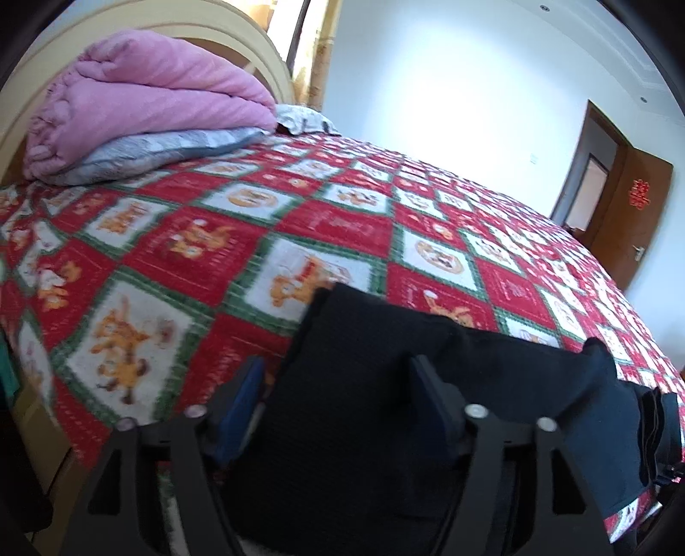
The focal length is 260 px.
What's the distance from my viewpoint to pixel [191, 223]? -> Approx. 19.2 cm
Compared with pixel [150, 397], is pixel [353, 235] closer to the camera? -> No
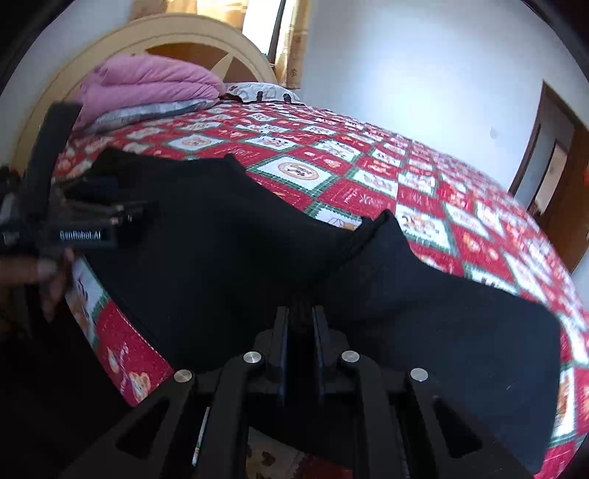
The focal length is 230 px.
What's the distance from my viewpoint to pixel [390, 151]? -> Approx. 57.6 cm
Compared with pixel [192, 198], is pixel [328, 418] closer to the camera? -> Yes
